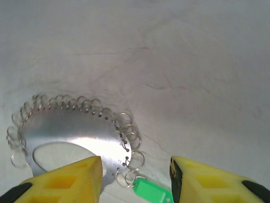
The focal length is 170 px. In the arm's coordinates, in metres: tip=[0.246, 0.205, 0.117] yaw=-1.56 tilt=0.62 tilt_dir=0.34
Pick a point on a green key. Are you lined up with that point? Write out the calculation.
Green key: pixel (152, 193)
Going straight down, the gripper lands at: (155, 143)
Error right in the image ≈ -0.005 m
Error up in the image ≈ -0.056 m
Image right, in the arm's axes = (cos(yaw), sin(yaw)) = (cos(-1.56), sin(-1.56)) = (0.011, -1.000)
Image up, in the arm's axes = (-sin(yaw), cos(yaw)) = (1.000, 0.011)
Move = error right × image right + error up × image up = -0.005 × (0.011, -1.000) + (-0.056) × (1.000, 0.011) = (-0.056, 0.004) m
Target = tip + move = (0.246, 0.205) + (-0.056, 0.004) = (0.190, 0.209) m
Distance to move = √((-0.056)² + 0.004²) = 0.056 m
Lined up (within 0.02 m)? 0.056 ≥ 0.02, so no
